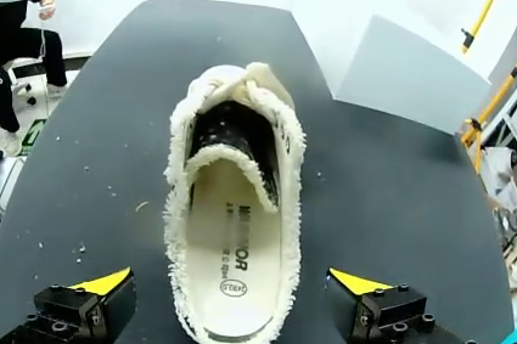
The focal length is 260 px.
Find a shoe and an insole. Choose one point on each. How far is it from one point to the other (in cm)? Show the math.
Shoe: at (232, 218), depth: about 18.3 cm
Insole: at (232, 261), depth: about 16.5 cm
Gap across the image: about 2.7 cm
Depth gap = 18.3 - 16.5 = 1.8 cm
Distance = sqrt(gap across the image^2 + depth gap^2) = sqrt(2.7^2 + 1.8^2) = 3.2 cm
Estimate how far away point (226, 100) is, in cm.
19.3
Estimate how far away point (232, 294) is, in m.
0.151
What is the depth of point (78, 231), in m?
0.186
